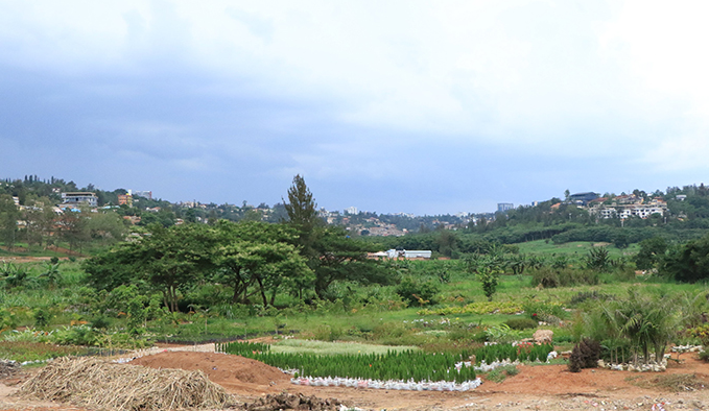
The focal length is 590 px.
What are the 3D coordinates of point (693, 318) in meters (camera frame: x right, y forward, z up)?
(7.26, 13.17, -2.44)

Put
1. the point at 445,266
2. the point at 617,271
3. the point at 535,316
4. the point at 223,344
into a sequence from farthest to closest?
the point at 445,266 → the point at 617,271 → the point at 535,316 → the point at 223,344

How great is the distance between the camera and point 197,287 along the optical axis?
86.2ft

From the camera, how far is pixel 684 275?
33.3 metres

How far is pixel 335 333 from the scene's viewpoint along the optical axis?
52.1ft

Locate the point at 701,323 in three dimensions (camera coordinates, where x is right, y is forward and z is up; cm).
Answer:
(748, 1329, -257)

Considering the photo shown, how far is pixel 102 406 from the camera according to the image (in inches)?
308

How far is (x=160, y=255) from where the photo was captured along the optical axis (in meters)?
22.1

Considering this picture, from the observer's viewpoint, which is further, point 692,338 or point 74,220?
point 74,220

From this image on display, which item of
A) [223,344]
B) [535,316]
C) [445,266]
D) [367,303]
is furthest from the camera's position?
[445,266]

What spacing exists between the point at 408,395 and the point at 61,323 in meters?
14.0

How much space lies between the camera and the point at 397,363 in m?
10.4

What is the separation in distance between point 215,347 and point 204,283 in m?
13.2

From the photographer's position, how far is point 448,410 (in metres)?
7.53

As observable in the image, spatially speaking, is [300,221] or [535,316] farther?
[300,221]

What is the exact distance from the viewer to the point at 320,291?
2809cm

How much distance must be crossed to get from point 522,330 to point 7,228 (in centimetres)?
6365

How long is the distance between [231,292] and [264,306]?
4606mm

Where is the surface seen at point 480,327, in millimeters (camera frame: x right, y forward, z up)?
(3449, 16508, -3342)

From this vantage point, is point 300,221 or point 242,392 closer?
point 242,392

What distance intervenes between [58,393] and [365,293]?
25.0 m

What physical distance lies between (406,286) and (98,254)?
13.3 meters

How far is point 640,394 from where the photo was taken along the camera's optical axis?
27.0 ft
